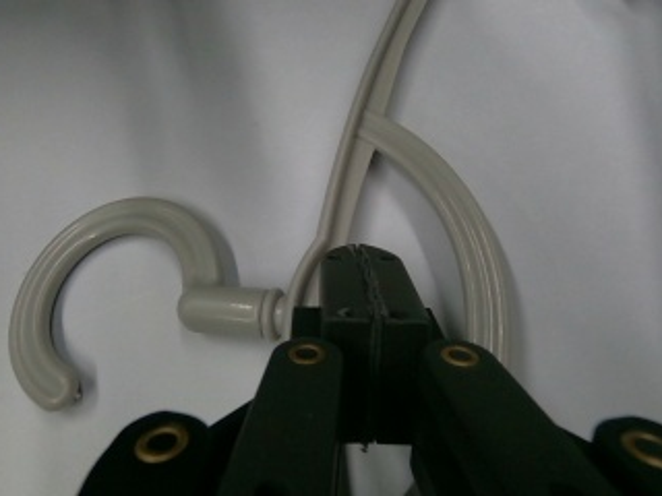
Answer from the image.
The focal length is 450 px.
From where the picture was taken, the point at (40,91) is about 17.0 cm away.
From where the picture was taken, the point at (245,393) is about 10.8 cm away.
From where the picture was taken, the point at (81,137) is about 16.1 cm away.
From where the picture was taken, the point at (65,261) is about 14.1 cm away.
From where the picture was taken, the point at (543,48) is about 15.6 cm away.
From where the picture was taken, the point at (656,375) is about 9.9 cm away.
